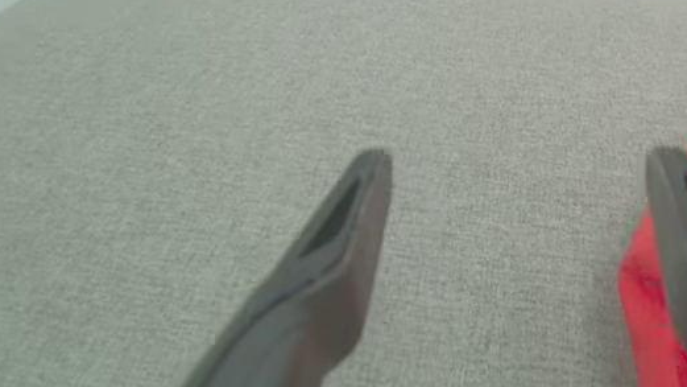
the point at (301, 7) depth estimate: 15.4in.
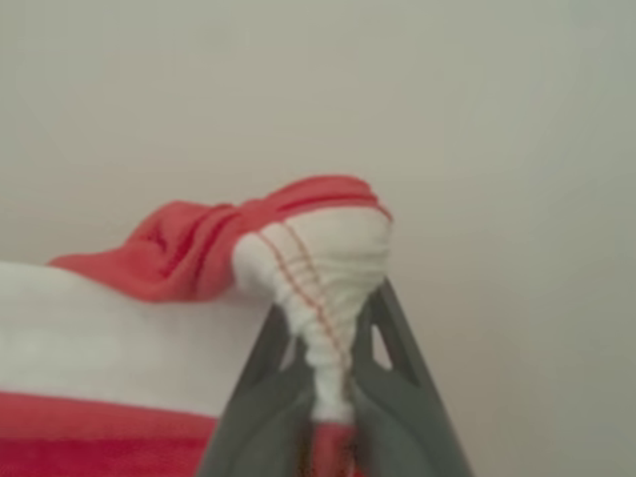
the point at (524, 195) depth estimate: 9.6in.
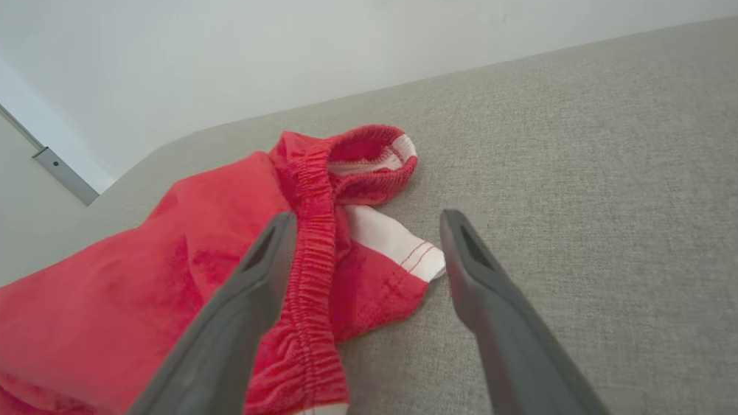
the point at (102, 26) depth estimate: 27.0in.
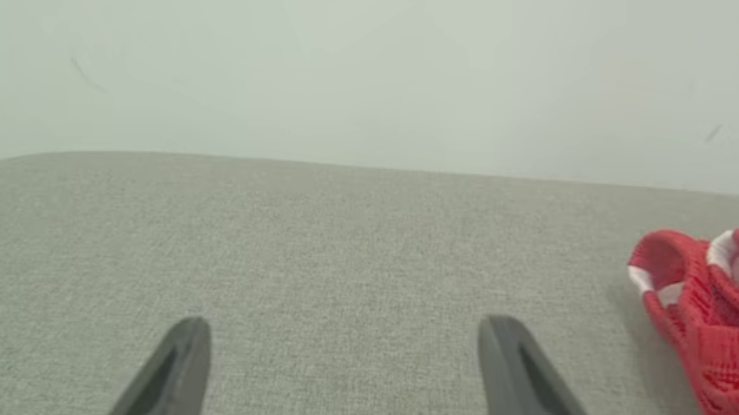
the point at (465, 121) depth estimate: 25.5in.
